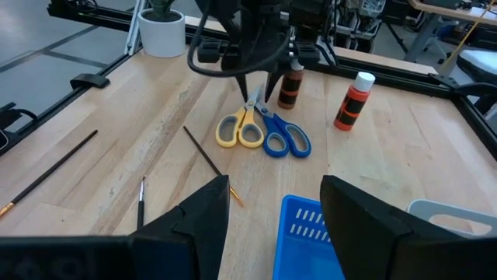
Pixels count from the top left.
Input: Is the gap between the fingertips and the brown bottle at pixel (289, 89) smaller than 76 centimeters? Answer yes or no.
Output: yes
